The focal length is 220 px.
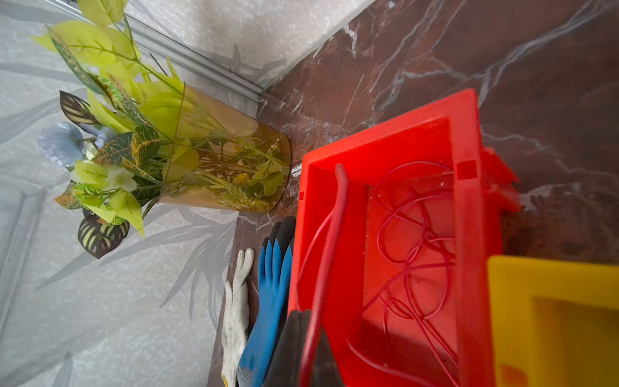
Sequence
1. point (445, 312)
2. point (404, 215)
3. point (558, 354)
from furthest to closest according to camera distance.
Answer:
point (404, 215), point (445, 312), point (558, 354)

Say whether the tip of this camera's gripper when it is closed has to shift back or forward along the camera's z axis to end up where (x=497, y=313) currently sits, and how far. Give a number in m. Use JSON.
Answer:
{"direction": "back", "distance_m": 0.022}

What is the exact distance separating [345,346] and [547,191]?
6.66 inches

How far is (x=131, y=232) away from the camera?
45.2 cm

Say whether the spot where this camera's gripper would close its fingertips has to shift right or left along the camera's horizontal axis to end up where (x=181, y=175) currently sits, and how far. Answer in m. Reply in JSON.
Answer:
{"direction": "left", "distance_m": 0.159}

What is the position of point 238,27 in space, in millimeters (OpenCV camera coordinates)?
(-117, -284, 396)

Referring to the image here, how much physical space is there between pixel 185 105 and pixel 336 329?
0.282m

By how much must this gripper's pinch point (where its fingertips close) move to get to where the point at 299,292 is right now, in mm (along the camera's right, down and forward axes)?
(-3, 17, 66)

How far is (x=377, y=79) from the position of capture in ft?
0.784

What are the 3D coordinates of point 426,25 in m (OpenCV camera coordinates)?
(0.116, -0.147, 0.202)

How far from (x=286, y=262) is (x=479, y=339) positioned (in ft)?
0.681

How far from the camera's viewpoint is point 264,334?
0.267m

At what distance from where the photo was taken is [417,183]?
0.589 feet

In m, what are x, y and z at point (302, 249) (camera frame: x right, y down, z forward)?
(0.000, 0.039, 0.166)

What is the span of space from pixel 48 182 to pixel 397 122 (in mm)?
569

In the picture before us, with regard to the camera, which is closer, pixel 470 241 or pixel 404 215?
pixel 470 241

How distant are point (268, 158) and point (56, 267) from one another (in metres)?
0.432

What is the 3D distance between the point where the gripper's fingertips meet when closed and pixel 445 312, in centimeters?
11.4

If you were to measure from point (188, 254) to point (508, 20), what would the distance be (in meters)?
0.601

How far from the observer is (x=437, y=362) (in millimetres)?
148

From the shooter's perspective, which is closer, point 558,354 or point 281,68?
point 558,354

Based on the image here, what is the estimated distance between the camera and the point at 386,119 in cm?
22.0

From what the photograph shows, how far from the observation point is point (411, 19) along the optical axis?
0.712 feet

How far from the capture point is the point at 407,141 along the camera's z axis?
0.125 m

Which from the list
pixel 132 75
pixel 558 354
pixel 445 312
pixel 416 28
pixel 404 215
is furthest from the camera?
pixel 132 75

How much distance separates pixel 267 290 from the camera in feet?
0.980

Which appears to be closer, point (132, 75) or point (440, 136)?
point (440, 136)
